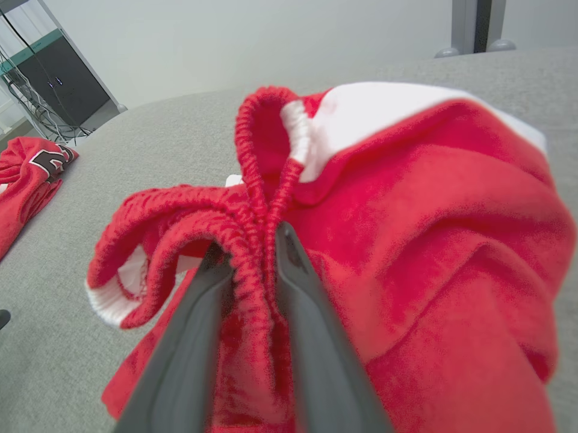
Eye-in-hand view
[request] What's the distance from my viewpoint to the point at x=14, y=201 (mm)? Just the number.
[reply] 301
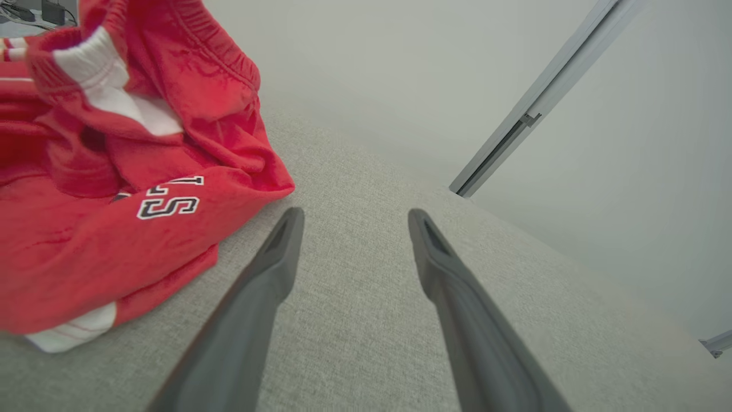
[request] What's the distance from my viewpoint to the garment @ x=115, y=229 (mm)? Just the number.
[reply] 117
